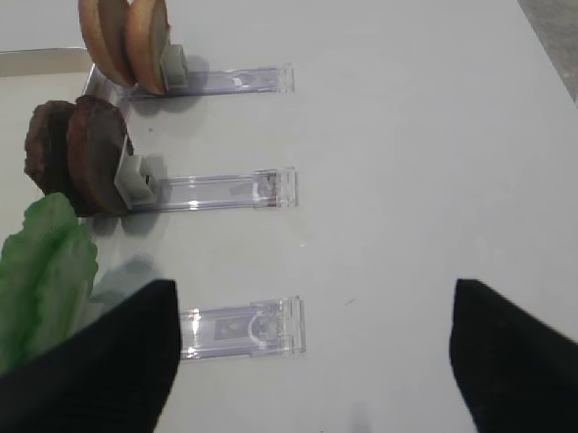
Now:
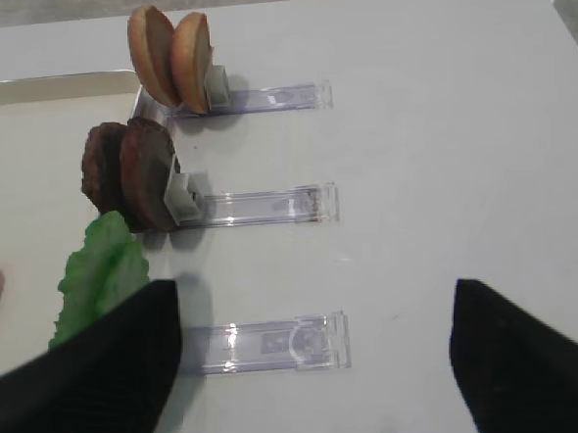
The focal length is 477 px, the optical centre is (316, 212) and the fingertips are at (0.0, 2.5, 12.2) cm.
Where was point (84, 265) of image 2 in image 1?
[22, 249]
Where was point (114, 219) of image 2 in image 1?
[57, 202]
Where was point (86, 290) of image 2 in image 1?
[25, 275]
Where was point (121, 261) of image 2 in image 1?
[65, 244]
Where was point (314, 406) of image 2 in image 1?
[270, 391]
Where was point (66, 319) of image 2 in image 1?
[1, 305]
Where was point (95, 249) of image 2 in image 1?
[35, 232]
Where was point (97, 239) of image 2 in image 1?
[38, 222]
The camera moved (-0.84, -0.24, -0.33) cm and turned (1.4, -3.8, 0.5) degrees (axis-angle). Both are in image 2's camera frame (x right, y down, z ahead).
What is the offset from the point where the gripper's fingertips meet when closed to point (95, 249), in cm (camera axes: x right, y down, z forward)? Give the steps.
Match in image 1: (35, 232)
Lens distortion: small
Corrected for the turn = (35, 232) rotated by (-1.4, 3.8, -0.5) degrees = (76, 245)
Disparity in x = 76 - 95 = -19 px
Pixels from centre = 76 - 316 = -240 px
Depth = (focal length * move right - pixels from centre * move ahead) / disparity = (477 * (-0.84) - (-240) * (-0.33)) / (-19) = (-400.68 - 79.2) / (-19) = -479.88 / (-19) = 25.3 cm
Right of the camera = (x - centre x) * depth / focal length = (95 - 316) * 25.3 / 477 = -11.7 cm
Down from the camera = (y - centre y) * depth / focal length = (249 - 212) * 25.3 / 477 = 2.0 cm
Offset = (right, down, depth) - fingertips = (-11.7, 2.0, 25.3) - (0.0, 2.5, 12.2) = (-11.7, -0.5, 13.1) cm
If I closed now, would that point be between the fingertips? no
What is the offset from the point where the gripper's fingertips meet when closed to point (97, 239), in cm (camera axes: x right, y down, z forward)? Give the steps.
Match in image 1: (38, 222)
Lens distortion: small
Corrected for the turn = (38, 222) rotated by (-1.4, 3.8, -0.5) degrees = (79, 235)
Disparity in x = 79 - 97 = -18 px
Pixels from centre = 79 - 316 = -237 px
Depth = (focal length * move right - pixels from centre * move ahead) / disparity = (477 * (-0.84) - (-237) * (-0.33)) / (-18) = (-400.68 - 78.21) / (-18) = -478.89 / (-18) = 26.6 cm
Right of the camera = (x - centre x) * depth / focal length = (97 - 316) * 26.6 / 477 = -12.2 cm
Down from the camera = (y - centre y) * depth / focal length = (239 - 212) * 26.6 / 477 = 1.5 cm
Offset = (right, down, depth) - fingertips = (-12.2, 1.5, 26.6) - (0.0, 2.5, 12.2) = (-12.2, -1.0, 14.4) cm
If I closed now, would that point be between the fingertips? no
